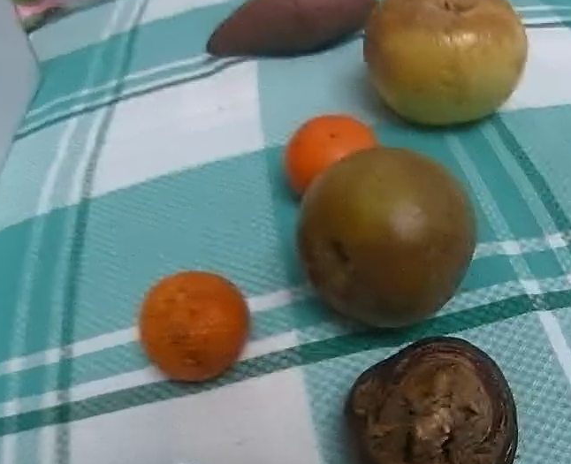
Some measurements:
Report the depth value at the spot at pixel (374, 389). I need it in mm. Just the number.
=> 122
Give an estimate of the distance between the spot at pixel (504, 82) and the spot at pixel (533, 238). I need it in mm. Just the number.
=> 63
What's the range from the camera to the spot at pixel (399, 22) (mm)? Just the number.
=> 188
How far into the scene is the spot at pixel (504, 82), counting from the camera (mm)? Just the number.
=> 188
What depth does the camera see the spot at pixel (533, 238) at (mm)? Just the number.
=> 166
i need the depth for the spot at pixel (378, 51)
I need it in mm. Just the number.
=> 196
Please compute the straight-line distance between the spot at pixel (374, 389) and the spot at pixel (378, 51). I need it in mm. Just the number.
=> 128
